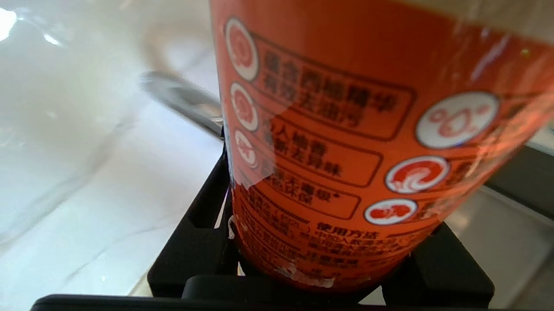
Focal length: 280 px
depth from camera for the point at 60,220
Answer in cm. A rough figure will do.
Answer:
Approximately 43 cm.
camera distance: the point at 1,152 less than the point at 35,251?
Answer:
Yes.
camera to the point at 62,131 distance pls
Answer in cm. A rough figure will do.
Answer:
Approximately 38 cm.
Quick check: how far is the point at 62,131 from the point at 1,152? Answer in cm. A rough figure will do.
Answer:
Approximately 7 cm.
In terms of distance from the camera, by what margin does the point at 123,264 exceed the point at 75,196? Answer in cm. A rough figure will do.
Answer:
Approximately 12 cm.
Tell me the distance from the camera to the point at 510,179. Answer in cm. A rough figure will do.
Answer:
Approximately 49 cm.
